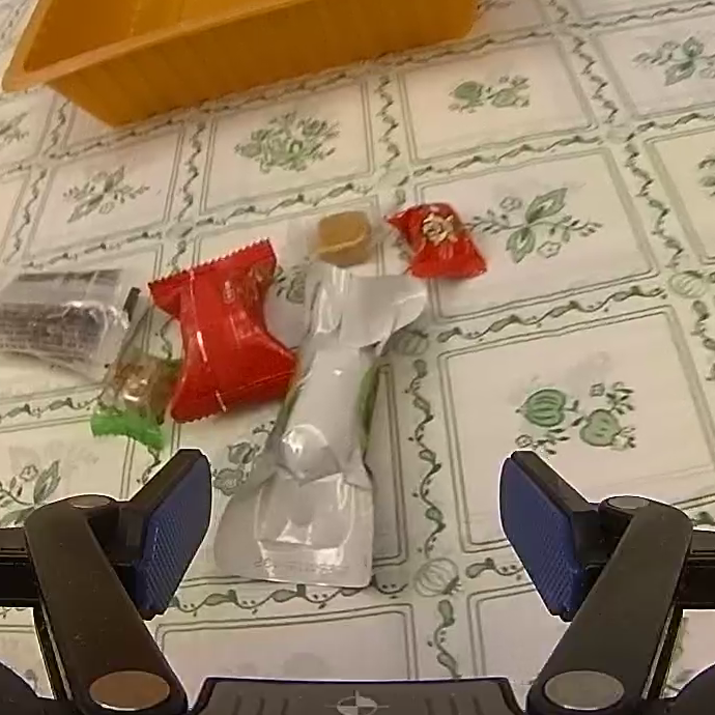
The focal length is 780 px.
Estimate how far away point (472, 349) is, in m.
0.27
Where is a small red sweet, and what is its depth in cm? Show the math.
Position in the image: (233, 362)
Endpoints: (208, 262), (236, 406)
Apparent span = sqrt((236 - 208)**2 + (406 - 262)**2) = 147 px
True span ~ 5.4 cm
Depth = focal length * true span / apparent span = 780 * 5.4 / 147 = 28.7 cm
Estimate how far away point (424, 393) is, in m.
0.26
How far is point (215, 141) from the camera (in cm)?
38.6
